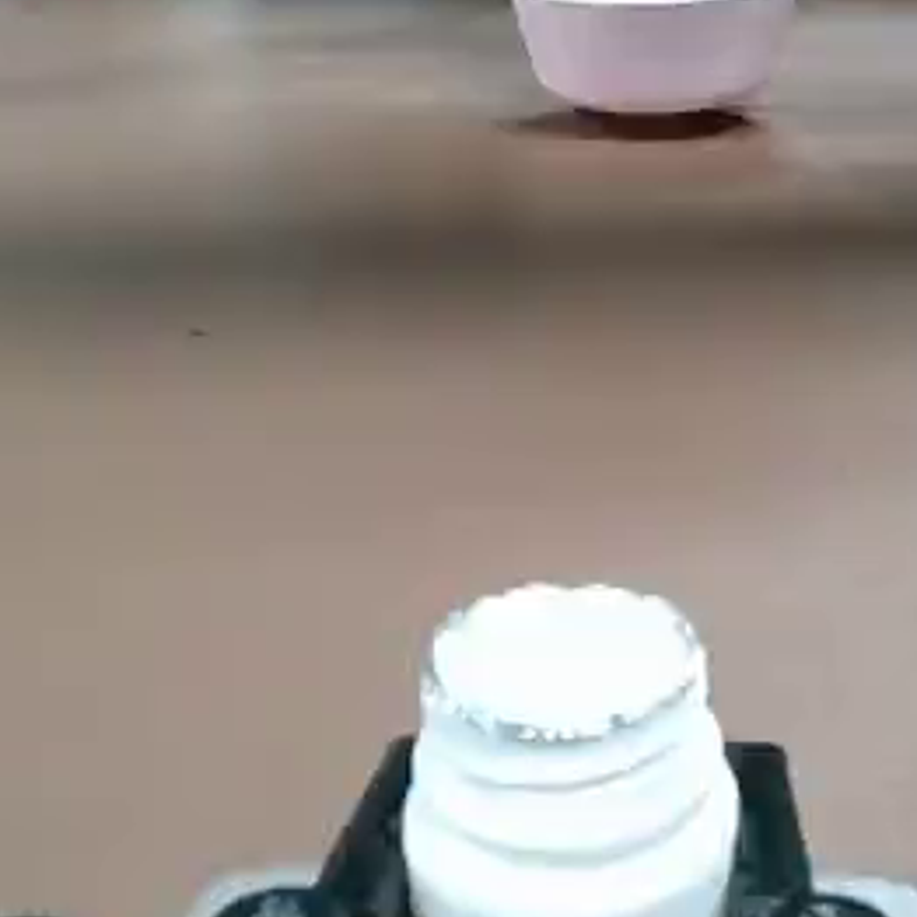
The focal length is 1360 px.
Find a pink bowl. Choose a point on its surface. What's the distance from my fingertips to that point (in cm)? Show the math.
Where the fingertips would meet: pixel (592, 810), depth: about 15.6 cm
Pink bowl: pixel (624, 43), depth: about 49.2 cm
Forward = object depth - fingertip depth = 49.2 - 15.6 = 33.6 cm
Right of the fingertips: about -0.6 cm
Down from the fingertips: about -16.8 cm
Distance = sqrt(forward^2 + right^2 + down^2) = sqrt(33.6^2 + (-0.6)^2 + (-16.8)^2) = 37.6 cm
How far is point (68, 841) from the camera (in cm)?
18.1
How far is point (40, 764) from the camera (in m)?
0.195
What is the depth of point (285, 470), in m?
0.279
